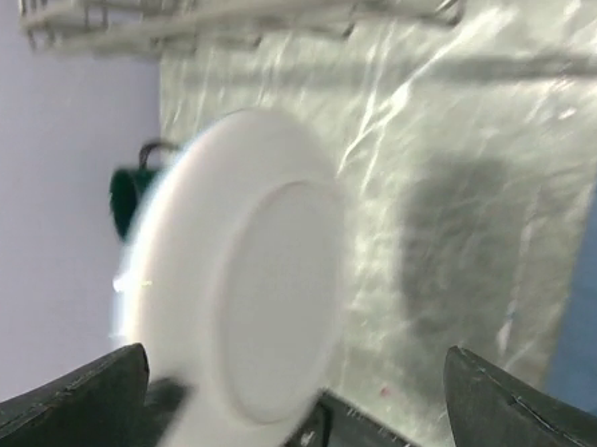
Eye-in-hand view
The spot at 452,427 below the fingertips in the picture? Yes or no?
Yes.
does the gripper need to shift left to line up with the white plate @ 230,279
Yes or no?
Yes.
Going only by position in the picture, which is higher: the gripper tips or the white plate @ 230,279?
The white plate @ 230,279.
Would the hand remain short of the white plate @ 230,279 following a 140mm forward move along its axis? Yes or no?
No.
